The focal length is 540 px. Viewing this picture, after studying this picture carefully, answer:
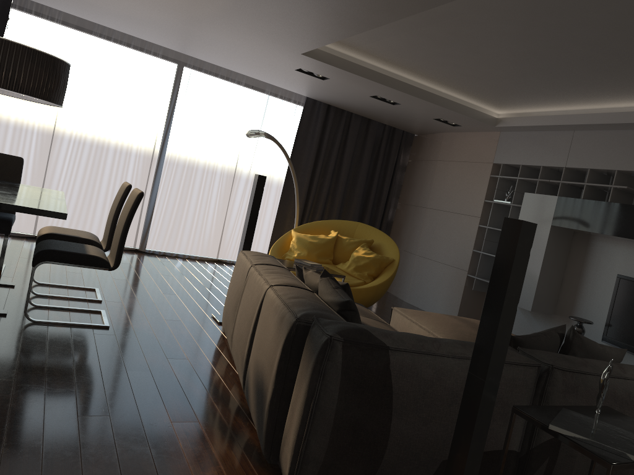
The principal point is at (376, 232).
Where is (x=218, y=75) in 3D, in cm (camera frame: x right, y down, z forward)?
(-210, -208, 720)

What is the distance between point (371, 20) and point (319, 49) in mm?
1578

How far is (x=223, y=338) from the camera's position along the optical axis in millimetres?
4089

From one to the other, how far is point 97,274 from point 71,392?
2894mm

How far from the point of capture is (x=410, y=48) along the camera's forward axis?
4.91 m

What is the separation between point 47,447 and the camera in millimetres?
2134

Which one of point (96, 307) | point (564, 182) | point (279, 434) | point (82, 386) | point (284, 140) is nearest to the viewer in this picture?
point (279, 434)

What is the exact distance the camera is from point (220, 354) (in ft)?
12.2

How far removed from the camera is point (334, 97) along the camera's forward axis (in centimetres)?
702

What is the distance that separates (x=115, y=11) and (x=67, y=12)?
0.87 m

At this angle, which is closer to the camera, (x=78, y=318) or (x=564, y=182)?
(x=78, y=318)

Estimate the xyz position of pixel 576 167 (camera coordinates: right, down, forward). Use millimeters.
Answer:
(2096, -682, 5728)

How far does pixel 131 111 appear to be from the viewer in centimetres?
666

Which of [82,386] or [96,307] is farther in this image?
[96,307]

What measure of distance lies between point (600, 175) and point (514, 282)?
4270 millimetres

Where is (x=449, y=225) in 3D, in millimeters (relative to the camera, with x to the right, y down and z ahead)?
(974, -90, 7337)

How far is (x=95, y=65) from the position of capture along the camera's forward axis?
634 centimetres

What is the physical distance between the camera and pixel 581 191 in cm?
604

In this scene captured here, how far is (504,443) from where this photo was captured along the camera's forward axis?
2.14 m

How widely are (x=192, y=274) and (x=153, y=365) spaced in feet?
10.4

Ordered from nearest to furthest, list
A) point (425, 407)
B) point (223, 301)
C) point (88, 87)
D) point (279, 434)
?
1. point (425, 407)
2. point (279, 434)
3. point (223, 301)
4. point (88, 87)

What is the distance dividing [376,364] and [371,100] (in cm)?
501

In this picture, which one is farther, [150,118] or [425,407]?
[150,118]
